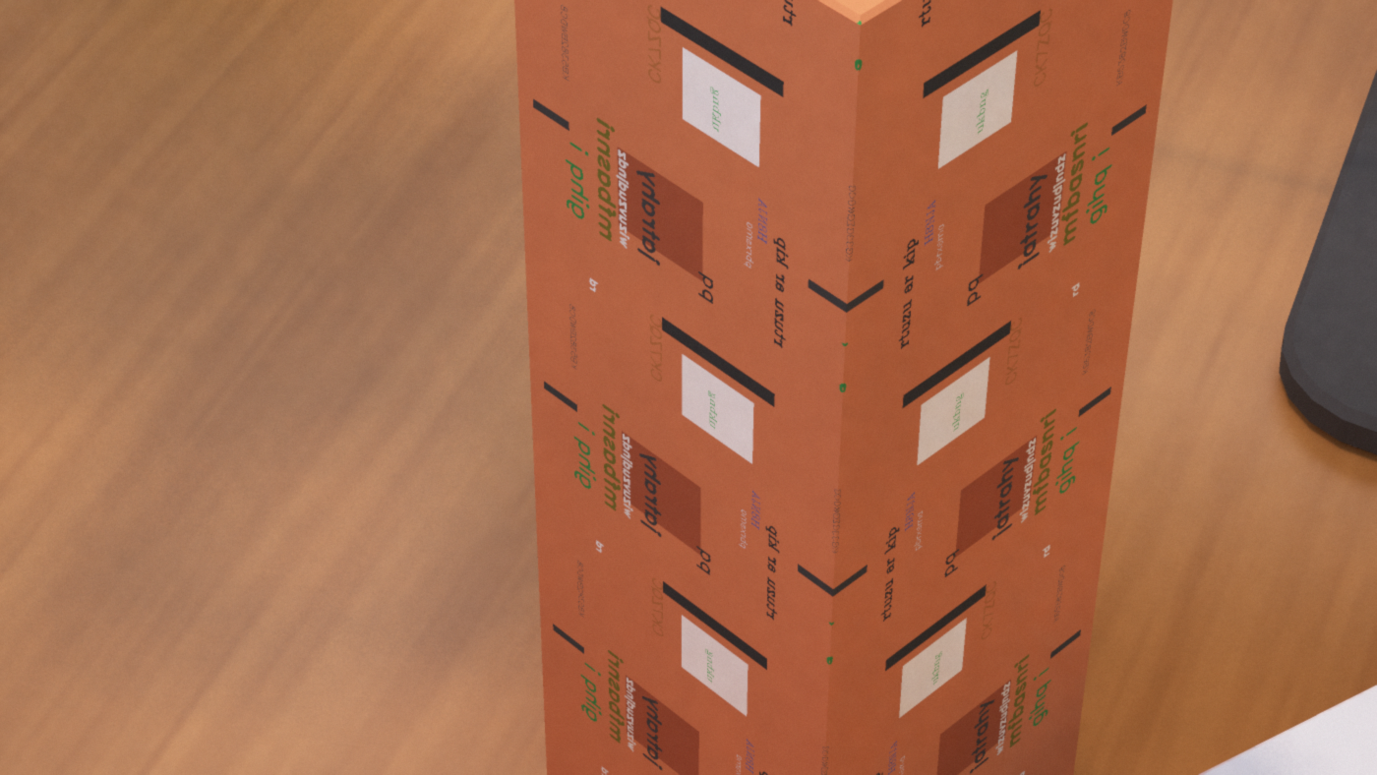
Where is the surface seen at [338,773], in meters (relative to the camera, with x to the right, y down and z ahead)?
(-0.066, 0.072, 0.603)

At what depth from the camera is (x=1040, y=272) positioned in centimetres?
48.6

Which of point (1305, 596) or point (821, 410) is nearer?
point (821, 410)

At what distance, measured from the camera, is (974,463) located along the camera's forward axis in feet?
1.645

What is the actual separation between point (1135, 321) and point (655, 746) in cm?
19.1

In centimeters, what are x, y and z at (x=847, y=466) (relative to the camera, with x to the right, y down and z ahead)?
(2.3, 1.2, 47.3)

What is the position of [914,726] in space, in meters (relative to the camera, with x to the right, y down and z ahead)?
(0.037, 0.056, 0.533)

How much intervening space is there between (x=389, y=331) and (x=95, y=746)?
0.417 feet

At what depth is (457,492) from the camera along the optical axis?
2.161ft

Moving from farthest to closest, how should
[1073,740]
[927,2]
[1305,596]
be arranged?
[1305,596]
[1073,740]
[927,2]

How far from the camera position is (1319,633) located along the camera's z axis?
24.81 inches

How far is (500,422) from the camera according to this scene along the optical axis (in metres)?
0.674

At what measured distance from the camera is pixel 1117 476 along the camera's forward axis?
0.663m

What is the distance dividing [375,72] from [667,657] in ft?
0.868

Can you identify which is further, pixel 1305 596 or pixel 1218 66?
pixel 1218 66

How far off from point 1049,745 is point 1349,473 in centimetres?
12.1

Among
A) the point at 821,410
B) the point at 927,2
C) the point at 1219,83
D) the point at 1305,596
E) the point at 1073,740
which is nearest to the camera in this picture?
the point at 927,2

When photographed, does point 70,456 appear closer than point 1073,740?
No

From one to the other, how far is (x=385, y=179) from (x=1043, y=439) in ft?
0.848

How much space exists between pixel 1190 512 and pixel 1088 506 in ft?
0.399

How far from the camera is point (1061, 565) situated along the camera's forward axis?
543 millimetres

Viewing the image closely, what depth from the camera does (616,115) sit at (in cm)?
46.9

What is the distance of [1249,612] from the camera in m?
0.634
